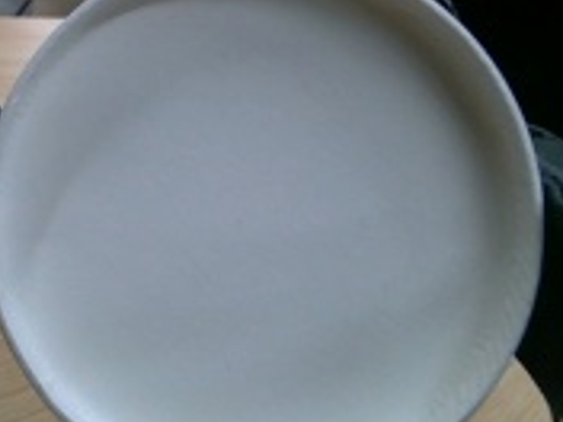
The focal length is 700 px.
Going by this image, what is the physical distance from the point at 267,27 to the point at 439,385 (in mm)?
48

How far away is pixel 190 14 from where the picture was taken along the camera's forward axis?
84 mm

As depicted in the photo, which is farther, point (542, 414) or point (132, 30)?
point (542, 414)

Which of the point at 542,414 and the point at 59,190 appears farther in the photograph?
the point at 542,414

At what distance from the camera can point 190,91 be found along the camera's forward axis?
8.6cm

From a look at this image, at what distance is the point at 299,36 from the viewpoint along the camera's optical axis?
87mm

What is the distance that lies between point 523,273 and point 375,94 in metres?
0.027

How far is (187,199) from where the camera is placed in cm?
8.6

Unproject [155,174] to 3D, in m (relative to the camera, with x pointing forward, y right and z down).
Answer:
(0.086, -0.016, -0.005)

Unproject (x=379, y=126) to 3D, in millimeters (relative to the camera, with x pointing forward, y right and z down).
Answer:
(89, 12, -11)

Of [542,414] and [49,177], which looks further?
[542,414]

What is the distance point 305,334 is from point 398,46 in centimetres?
3.8

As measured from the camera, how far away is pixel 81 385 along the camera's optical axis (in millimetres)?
82

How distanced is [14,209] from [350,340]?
0.044m

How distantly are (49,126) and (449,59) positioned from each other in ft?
0.165

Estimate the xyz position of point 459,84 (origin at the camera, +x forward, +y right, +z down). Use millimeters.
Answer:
(89, 21, -16)

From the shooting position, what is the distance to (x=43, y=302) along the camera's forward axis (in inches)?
3.25

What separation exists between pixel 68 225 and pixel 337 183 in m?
0.034

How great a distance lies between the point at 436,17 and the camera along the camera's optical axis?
8.8 centimetres

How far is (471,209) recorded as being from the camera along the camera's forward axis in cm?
9.0

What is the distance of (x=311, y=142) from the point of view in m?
0.088
